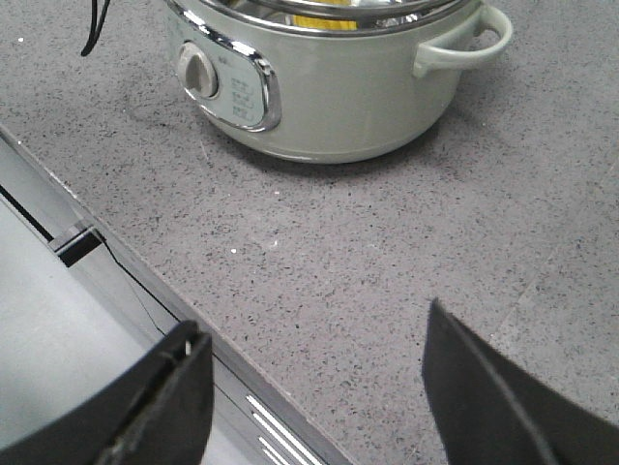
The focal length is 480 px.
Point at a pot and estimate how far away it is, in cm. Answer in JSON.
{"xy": [342, 87], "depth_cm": 31.6}
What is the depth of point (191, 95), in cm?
36.2
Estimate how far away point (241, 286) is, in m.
0.338
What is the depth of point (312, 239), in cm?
36.2
